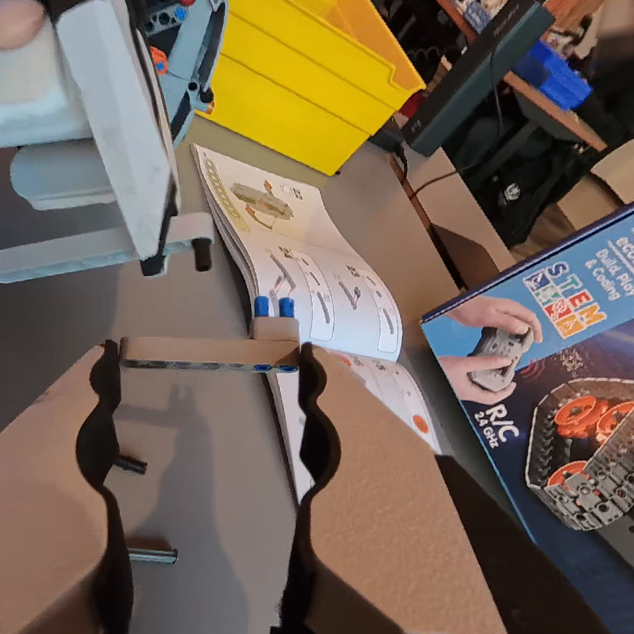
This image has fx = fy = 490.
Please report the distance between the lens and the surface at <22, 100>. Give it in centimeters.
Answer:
13.3 centimeters
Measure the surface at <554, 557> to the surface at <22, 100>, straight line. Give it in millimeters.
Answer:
321 millimeters
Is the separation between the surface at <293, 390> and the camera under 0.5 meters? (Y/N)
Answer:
Y
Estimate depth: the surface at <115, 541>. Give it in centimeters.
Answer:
7.5 centimeters
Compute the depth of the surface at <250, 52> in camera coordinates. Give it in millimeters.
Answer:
388 millimeters
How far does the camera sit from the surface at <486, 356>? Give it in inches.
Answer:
13.6 inches
